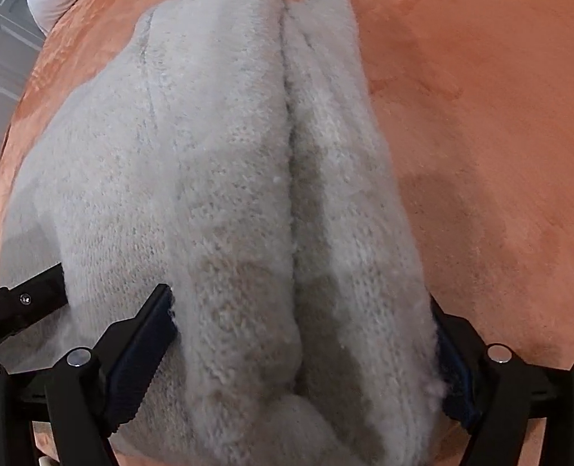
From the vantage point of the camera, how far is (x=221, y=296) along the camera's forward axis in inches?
3.61

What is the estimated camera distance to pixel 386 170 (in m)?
0.102

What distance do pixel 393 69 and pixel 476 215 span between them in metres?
0.075

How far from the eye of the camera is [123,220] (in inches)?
5.32

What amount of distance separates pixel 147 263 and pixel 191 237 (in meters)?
0.038

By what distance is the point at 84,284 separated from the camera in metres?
0.133

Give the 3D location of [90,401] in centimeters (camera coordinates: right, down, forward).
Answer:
(-4.4, 3.9, 6.3)

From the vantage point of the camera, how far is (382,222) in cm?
9.4

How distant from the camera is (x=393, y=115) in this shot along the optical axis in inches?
5.21

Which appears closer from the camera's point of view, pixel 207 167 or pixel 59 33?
pixel 207 167

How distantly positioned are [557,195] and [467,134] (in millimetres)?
41

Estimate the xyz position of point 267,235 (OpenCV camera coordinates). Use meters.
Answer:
(-0.005, 0.001, 0.096)

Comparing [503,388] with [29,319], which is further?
[29,319]

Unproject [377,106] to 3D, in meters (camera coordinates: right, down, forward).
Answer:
(0.039, -0.053, 0.138)

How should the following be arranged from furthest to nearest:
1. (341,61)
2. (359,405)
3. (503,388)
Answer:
1. (341,61)
2. (359,405)
3. (503,388)

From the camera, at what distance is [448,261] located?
0.359ft

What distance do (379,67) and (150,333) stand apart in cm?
14.1

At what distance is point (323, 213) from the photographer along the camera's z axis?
0.318ft

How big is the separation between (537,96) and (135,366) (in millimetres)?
160

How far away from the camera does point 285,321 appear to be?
93 mm

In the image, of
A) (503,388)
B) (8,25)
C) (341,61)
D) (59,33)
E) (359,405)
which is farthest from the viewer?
(8,25)

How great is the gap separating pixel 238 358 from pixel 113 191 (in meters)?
0.097
